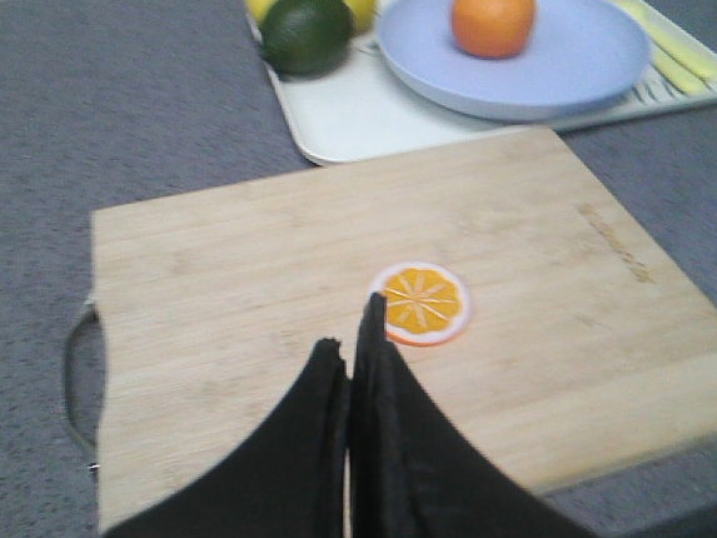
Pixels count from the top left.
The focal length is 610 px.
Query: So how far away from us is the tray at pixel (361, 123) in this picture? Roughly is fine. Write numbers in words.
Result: forty-eight centimetres
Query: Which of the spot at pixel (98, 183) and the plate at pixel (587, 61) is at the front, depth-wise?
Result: the spot at pixel (98, 183)
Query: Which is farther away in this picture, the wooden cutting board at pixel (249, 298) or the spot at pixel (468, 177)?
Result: the spot at pixel (468, 177)
